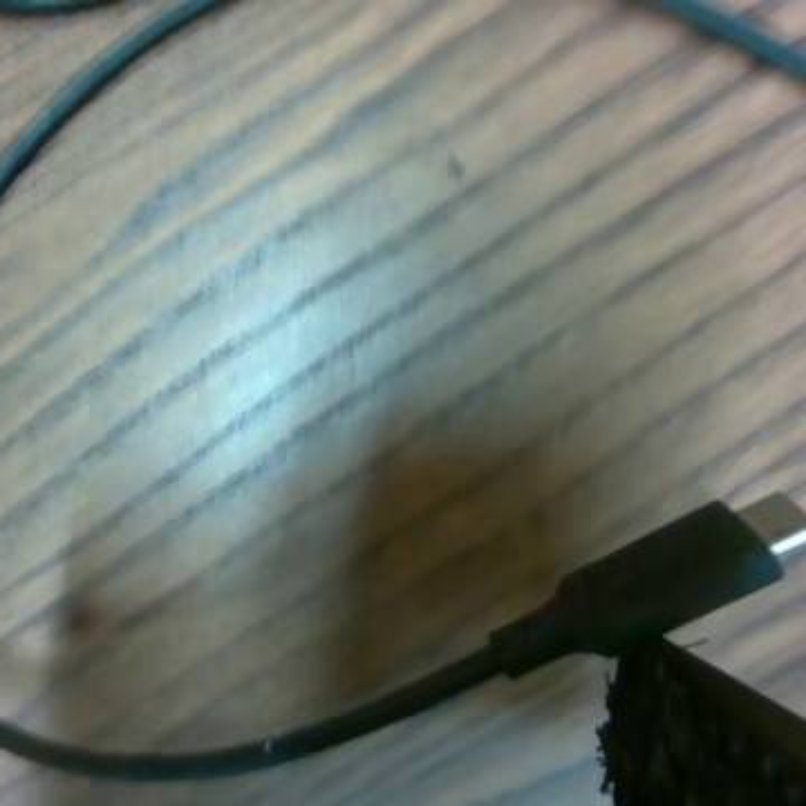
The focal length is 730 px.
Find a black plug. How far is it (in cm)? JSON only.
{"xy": [699, 563], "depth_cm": 8.6}
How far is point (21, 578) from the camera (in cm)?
13.1
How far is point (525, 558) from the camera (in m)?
0.121
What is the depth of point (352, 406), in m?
0.125
